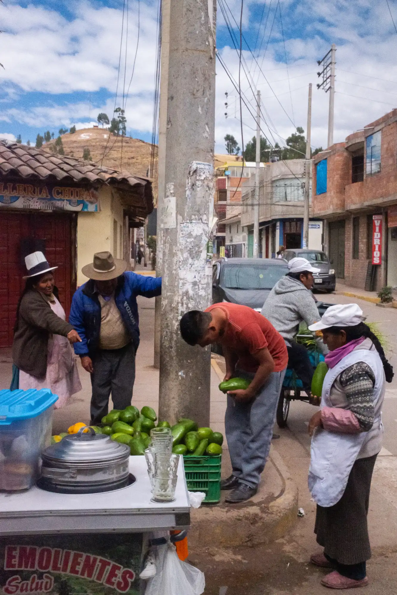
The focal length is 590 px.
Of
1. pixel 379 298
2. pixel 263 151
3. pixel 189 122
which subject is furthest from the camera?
pixel 263 151

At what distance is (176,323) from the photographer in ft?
14.9

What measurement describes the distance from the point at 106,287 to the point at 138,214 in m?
13.7

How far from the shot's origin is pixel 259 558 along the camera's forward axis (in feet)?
12.8

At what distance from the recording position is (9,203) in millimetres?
9648

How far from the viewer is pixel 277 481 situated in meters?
4.63

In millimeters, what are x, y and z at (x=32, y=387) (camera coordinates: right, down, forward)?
(-1431, 779, 5090)

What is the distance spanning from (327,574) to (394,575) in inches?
16.7

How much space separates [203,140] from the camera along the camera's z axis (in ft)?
14.7

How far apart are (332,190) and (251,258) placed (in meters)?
18.7

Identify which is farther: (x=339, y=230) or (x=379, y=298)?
(x=339, y=230)

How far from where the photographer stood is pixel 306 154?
34688mm

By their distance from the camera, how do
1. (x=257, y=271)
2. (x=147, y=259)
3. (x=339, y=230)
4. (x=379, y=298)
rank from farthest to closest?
(x=147, y=259) → (x=339, y=230) → (x=379, y=298) → (x=257, y=271)

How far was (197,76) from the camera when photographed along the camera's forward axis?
443 cm

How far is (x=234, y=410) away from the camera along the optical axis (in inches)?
174

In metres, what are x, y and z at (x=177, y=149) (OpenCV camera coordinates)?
(-0.16, -1.12, 4.46)

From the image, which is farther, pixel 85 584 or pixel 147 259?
pixel 147 259

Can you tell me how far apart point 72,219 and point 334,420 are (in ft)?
26.8

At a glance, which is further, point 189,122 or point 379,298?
point 379,298

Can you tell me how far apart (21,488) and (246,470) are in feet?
7.43

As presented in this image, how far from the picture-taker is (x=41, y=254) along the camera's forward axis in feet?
16.5

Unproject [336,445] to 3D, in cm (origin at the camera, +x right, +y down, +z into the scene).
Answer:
(79, 84, 335)

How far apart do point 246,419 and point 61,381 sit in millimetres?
1787
